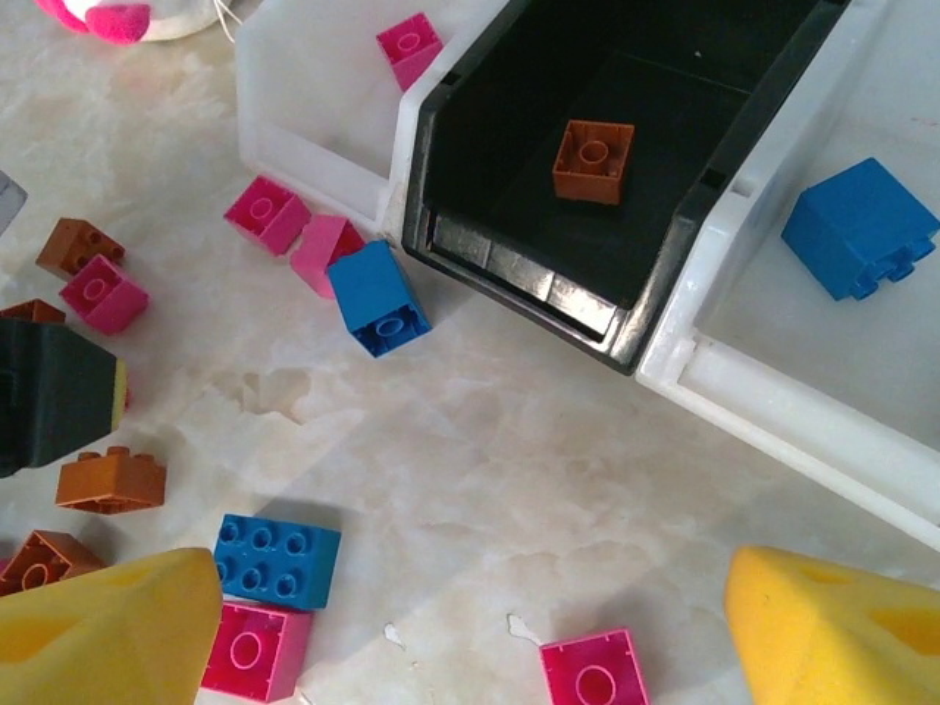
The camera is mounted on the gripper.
Please work out how wide the long blue lego at pixel [269, 561] is. I need it in centimeters.

3.2

Find the distance between the pink lego at pixel [589, 669] and the black container at pixel [696, 72]. I need it in centimeters.

28.4

closer one? the orange-brown lego at pixel [115, 483] / the black container at pixel [696, 72]

orange-brown lego

For this image, determine the depth of the long blue lego at pixel [269, 561]. I need it in centimeters.

23.6

What is the longest dimension of the long blue lego at pixel [269, 561]? I need it in centimeters.

5.1

